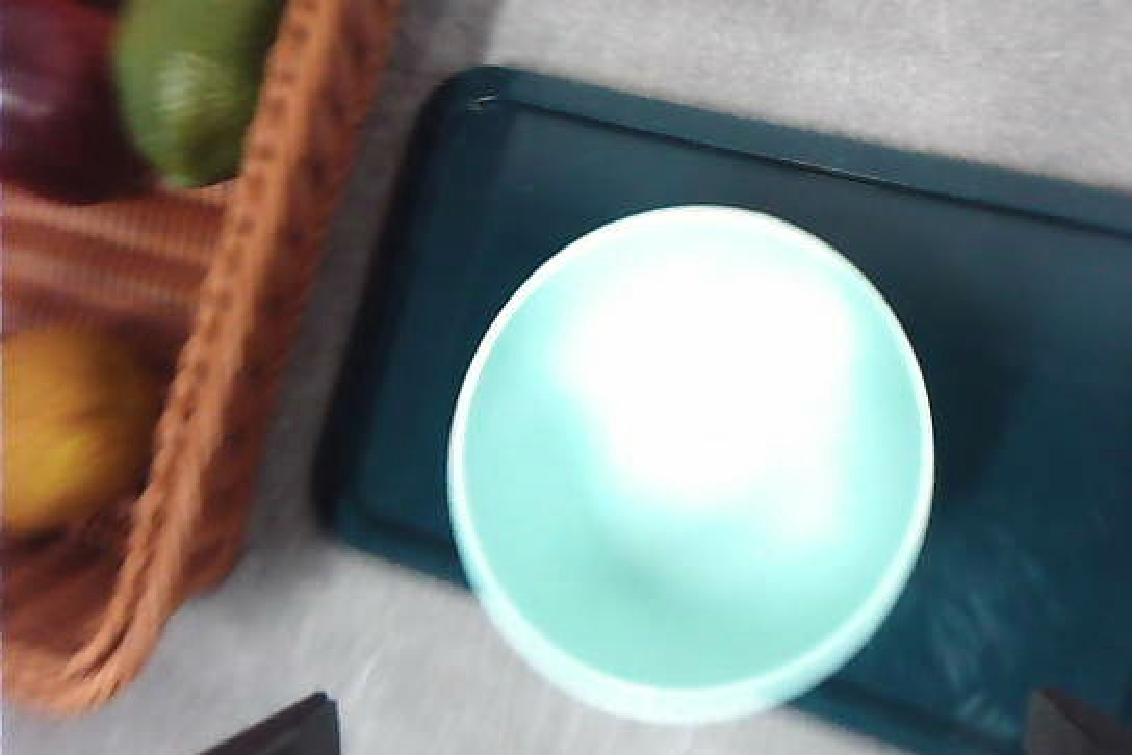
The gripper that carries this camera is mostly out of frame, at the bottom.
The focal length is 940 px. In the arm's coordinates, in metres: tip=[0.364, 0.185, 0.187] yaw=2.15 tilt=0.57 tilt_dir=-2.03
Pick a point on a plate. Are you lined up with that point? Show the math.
Plate: at (1105, 417)
Spot straight below the gripper: (812, 672)
Offset right in the picture ≈ 0.070 m
Offset up in the picture ≈ 0.067 m
Picture right, in the arm's axes = (cos(yaw), sin(yaw)) = (cos(2.15), sin(2.15)) = (-0.547, 0.837)
Picture up, in the arm's axes = (-sin(yaw), cos(yaw)) = (-0.837, -0.547)
Move = offset right × picture right + offset up × picture up = 0.070 × (-0.547, 0.837) + 0.067 × (-0.837, -0.547) = (-0.094, 0.022) m
Target = tip + move = (0.364, 0.185) + (-0.094, 0.022) = (0.270, 0.207) m
Length of the move = √((-0.094)² + 0.022²) = 0.097 m
Lined up (within 0.02 m)? 0.097 ≥ 0.02, so no
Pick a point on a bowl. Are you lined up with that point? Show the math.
Bowl: at (687, 458)
Spot straight below the gripper: (812, 672)
Offset right in the picture ≈ -0.044 m
Offset up in the picture ≈ 0.057 m
Picture right, in the arm's axes = (cos(yaw), sin(yaw)) = (cos(2.15), sin(2.15)) = (-0.547, 0.837)
Picture up, in the arm's axes = (-sin(yaw), cos(yaw)) = (-0.837, -0.547)
Move = offset right × picture right + offset up × picture up = -0.044 × (-0.547, 0.837) + 0.057 × (-0.837, -0.547) = (-0.024, -0.068) m
Target = tip + move = (0.364, 0.185) + (-0.024, -0.068) = (0.340, 0.117) m
Length of the move = √((-0.024)² + (-0.068)²) = 0.072 m
Lined up (within 0.02 m)? 0.072 ≥ 0.02, so no
